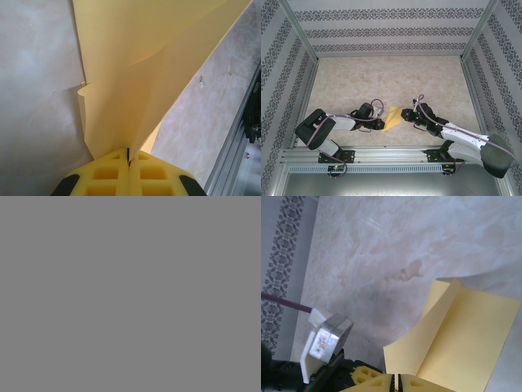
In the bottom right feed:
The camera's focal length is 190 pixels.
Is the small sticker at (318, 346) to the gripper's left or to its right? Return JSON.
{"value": "left"}

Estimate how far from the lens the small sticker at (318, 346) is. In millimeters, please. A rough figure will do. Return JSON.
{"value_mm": 185}

